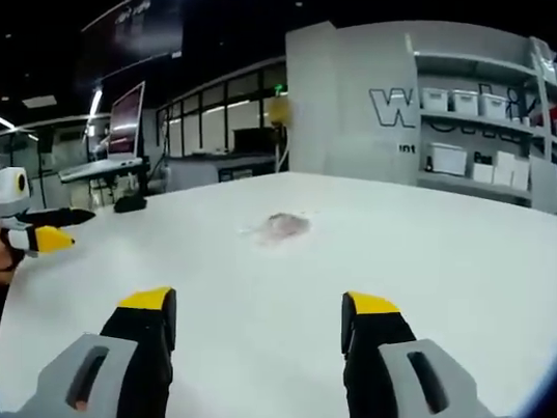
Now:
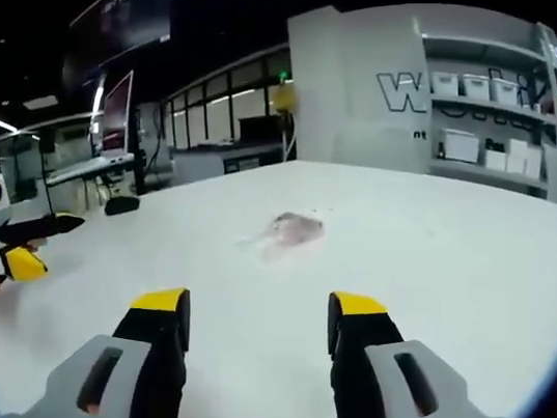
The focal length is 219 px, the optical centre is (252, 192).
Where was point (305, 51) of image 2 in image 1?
[301, 65]
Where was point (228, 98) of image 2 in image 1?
[224, 108]
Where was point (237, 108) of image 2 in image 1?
[231, 119]
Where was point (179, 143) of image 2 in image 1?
[174, 151]
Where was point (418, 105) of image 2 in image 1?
[408, 120]
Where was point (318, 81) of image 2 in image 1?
[313, 95]
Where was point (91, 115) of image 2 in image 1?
[88, 118]
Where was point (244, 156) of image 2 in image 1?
[238, 166]
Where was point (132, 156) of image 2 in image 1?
[140, 160]
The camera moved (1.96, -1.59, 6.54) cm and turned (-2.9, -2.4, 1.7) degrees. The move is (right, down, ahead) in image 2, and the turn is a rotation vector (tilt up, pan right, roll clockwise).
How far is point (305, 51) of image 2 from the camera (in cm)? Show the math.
Same point in image 1: (301, 65)
Lens distortion: too large to triangulate
Estimated depth ≈ 238.0 cm
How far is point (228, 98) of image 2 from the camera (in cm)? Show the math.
Same point in image 1: (224, 108)
Lens distortion: too large to triangulate
Estimated depth ≈ 435.7 cm
